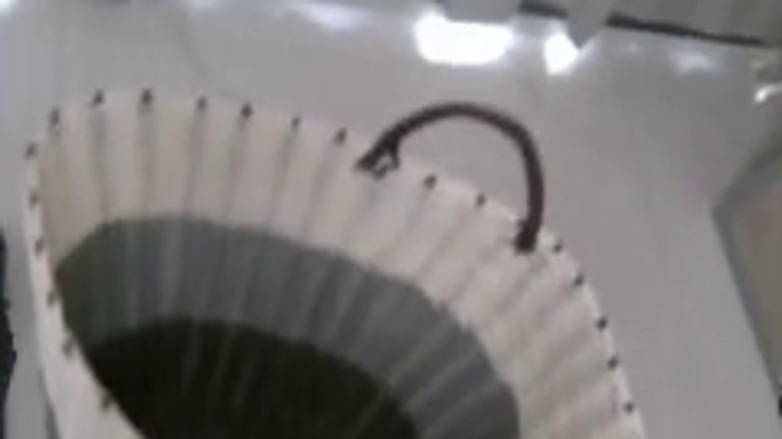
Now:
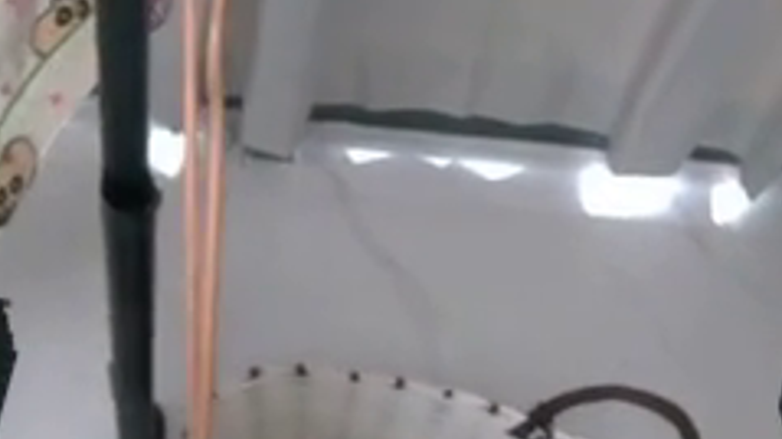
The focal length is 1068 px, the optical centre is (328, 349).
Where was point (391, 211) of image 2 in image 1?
[234, 57]
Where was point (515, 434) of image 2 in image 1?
[362, 165]
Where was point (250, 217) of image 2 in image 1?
[89, 54]
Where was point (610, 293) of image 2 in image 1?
[448, 134]
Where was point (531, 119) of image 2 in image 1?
out of view
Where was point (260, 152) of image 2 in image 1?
out of view
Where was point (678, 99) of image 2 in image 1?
out of view
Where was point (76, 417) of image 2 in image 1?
out of view
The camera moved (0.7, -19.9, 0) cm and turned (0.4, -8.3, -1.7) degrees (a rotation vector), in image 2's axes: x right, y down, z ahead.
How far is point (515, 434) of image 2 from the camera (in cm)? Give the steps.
Match in image 1: (362, 165)
Lens distortion: small
Without the rotation = (362, 165) rotated by (-0.4, 8.3, 1.7) degrees = (524, 173)
Parallax in y = 173 − 434 = -261 px
Pixels from centre = 173 − 349 = -176 px
Depth = (focal length × move down − pixels from centre × move ahead) ÷ parallax = (1068 × (-19.9) − (-176) × 0) ÷ (-261) = (-21253.2 − 0) ÷ (-261) = -21253.2 ÷ (-261) = 81.4 cm
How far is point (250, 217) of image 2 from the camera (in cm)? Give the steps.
Match in image 1: (89, 54)
Lens distortion: small
Without the rotation = (89, 54) rotated by (-0.4, 8.3, 1.7) degrees = (256, 64)
Parallax in y = 64 − 217 = -153 px
Pixels from centre = 64 − 349 = -285 px
Depth = (focal length × move down − pixels from centre × move ahead) ÷ parallax = (1068 × (-19.9) − (-285) × 0) ÷ (-153) = (-21253.2 − 0) ÷ (-153) = -21253.2 ÷ (-153) = 138.9 cm
